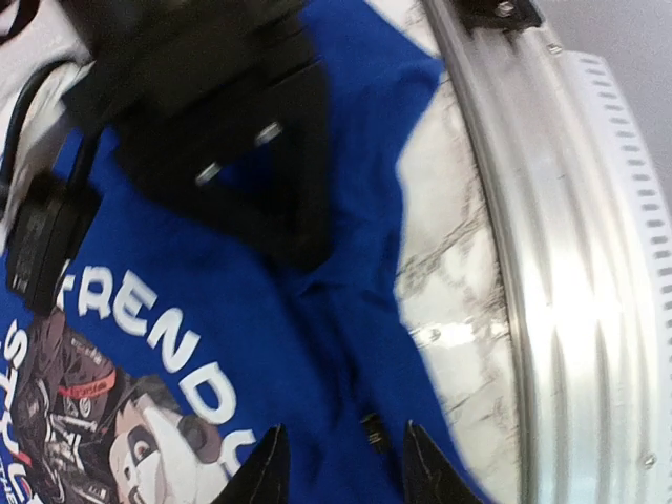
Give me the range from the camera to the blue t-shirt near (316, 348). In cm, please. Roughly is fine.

16

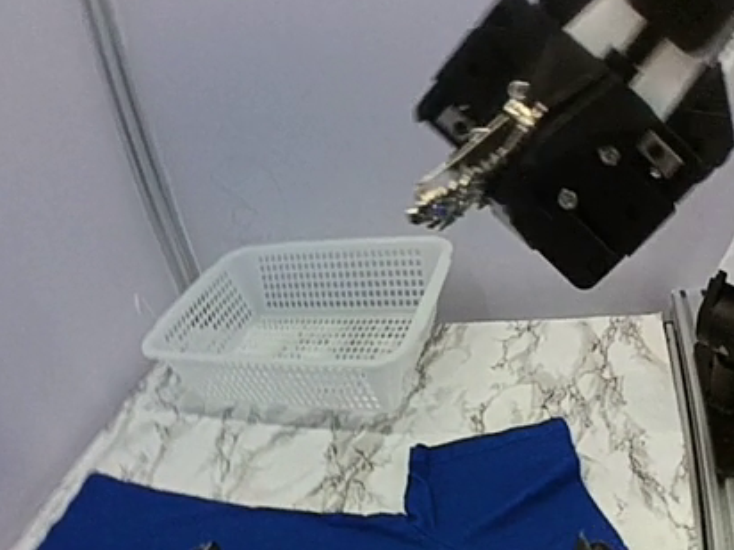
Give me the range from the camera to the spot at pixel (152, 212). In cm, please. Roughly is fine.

88

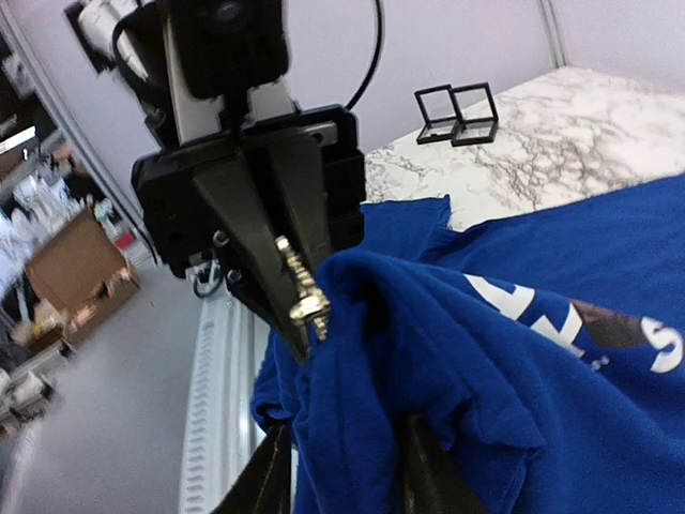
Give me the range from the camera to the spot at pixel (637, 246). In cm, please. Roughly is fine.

25

